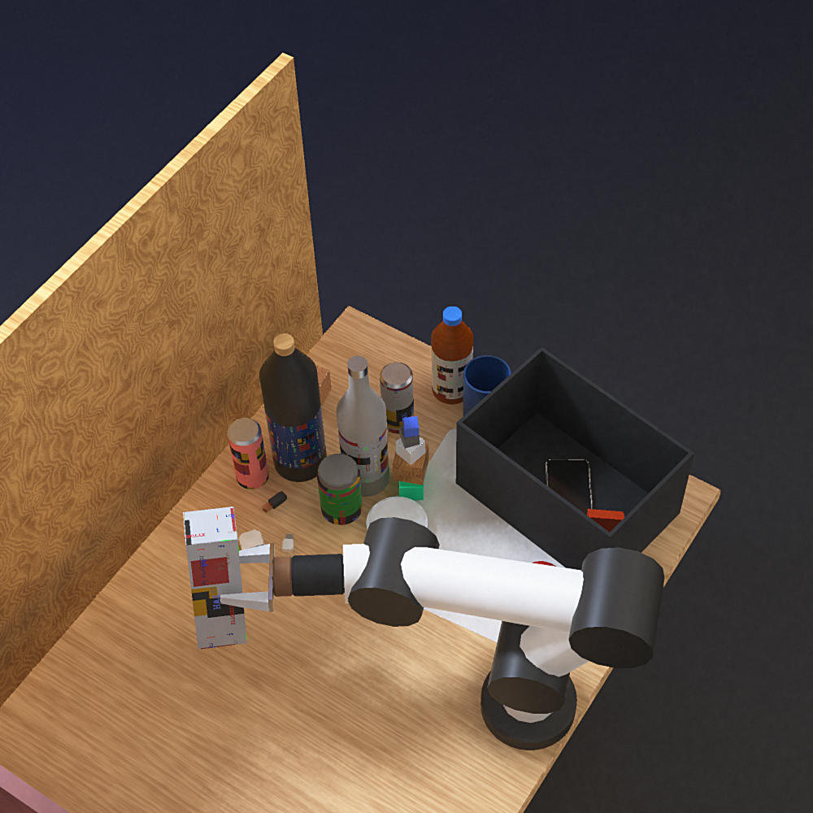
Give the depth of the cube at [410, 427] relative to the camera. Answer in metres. Roughly 2.27 m.
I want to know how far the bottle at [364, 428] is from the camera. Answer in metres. It's 2.24 m away.
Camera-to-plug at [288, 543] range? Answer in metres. About 2.33 m from the camera.
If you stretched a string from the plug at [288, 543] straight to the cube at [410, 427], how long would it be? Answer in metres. Roughly 0.27 m.
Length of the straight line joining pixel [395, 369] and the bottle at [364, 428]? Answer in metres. approx 0.17 m
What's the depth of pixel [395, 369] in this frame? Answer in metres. Close to 2.38 m.
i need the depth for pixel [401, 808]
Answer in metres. That's 2.09 m.
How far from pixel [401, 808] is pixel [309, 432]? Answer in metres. 0.59 m
